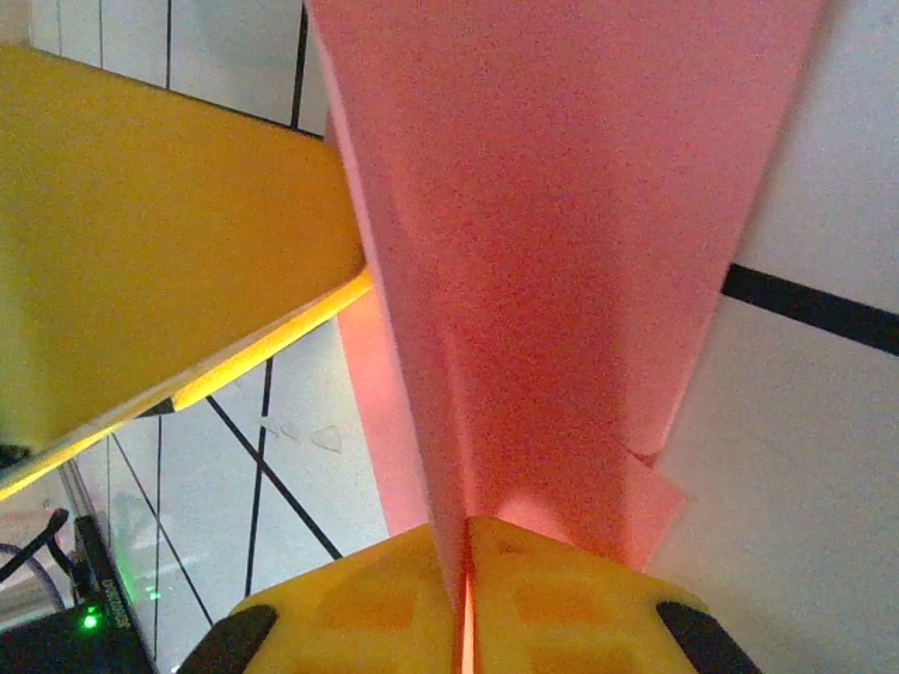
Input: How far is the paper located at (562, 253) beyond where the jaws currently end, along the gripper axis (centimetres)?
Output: 1.0 centimetres ahead.
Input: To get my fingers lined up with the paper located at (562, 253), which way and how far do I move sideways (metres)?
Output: 0.014 metres to the right, roughly.
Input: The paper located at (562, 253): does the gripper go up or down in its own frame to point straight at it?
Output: Shift up.
